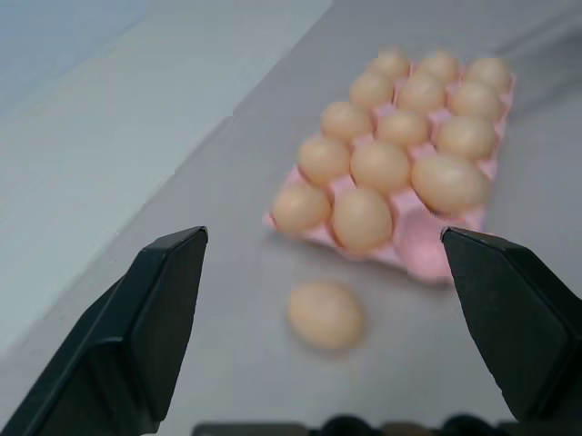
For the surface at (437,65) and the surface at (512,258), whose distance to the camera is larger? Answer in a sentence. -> Between the surface at (512,258) and the surface at (437,65), the one that lies farther from the camera is the surface at (437,65).
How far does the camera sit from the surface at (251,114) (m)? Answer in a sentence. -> In this image, the depth of the surface at (251,114) is roughly 0.393 meters.
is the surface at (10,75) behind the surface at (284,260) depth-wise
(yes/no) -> Yes
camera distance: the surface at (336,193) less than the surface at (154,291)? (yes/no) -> No
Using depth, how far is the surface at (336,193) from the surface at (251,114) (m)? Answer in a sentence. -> The vector from the surface at (336,193) to the surface at (251,114) has a length of 0.188 meters.
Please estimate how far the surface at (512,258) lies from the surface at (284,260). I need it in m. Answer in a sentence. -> Measured in 3D, the distance from the surface at (512,258) to the surface at (284,260) is 0.194 meters.
